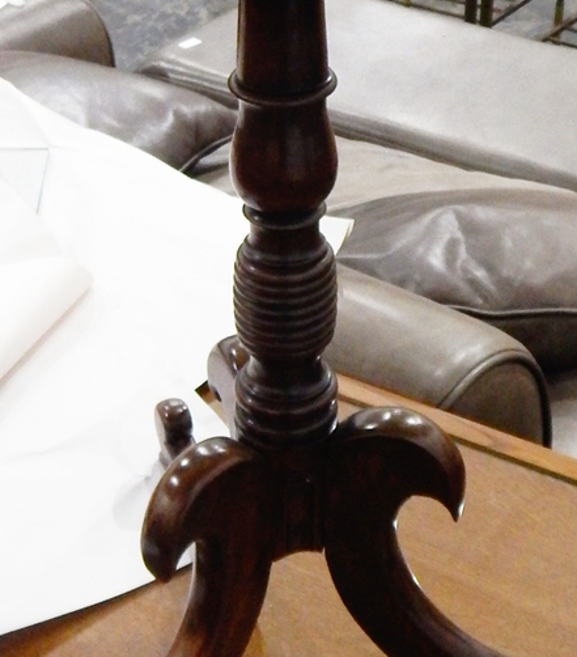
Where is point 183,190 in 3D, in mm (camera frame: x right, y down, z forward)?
(-92, -121, 1300)

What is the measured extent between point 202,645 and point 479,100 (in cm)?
134

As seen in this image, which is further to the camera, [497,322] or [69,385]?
[497,322]

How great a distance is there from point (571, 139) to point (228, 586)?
1.24 meters

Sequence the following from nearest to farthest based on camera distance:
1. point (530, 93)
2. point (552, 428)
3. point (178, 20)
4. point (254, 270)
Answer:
1. point (254, 270)
2. point (552, 428)
3. point (530, 93)
4. point (178, 20)

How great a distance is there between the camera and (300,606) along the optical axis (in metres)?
1.02

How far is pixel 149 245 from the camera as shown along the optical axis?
1.23 m

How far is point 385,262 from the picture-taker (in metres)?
1.35

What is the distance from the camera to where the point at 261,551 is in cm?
89

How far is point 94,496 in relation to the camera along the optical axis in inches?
40.1

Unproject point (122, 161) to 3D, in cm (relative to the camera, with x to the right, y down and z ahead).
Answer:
(-15, -15, 133)

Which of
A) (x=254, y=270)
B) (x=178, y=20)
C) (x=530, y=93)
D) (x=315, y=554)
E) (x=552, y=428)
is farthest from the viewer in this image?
(x=178, y=20)

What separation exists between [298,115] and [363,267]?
572 mm

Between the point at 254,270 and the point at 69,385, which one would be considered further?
the point at 69,385

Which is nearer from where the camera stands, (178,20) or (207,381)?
(207,381)

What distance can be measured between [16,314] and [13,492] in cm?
13

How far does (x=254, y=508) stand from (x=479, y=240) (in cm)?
54

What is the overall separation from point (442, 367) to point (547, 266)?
225 mm

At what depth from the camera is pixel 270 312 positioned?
2.81 ft

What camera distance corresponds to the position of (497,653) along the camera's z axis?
915 millimetres

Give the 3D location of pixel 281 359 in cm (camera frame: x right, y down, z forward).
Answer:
(0, 2, 86)

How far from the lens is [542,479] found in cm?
109

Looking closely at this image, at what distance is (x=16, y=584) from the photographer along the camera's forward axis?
3.15ft
